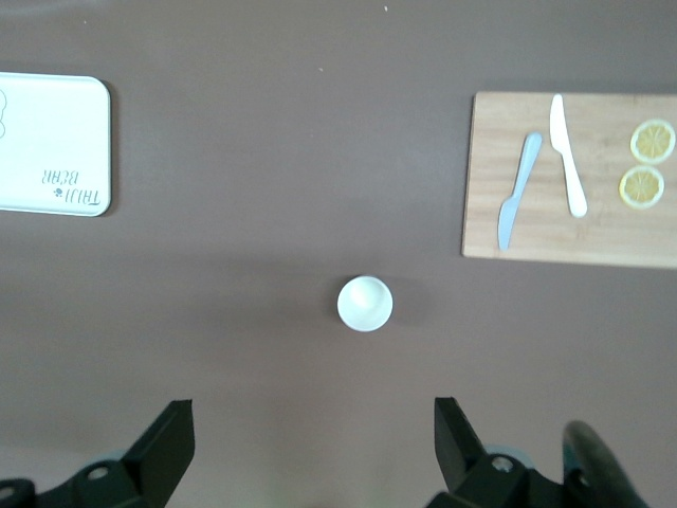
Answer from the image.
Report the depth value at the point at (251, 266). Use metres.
~0.66 metres
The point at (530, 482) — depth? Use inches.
~4 inches
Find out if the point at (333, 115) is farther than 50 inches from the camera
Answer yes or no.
no
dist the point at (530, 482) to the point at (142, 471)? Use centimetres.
~10 centimetres
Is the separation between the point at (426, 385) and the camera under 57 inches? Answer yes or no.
yes
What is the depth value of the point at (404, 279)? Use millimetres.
~641 millimetres
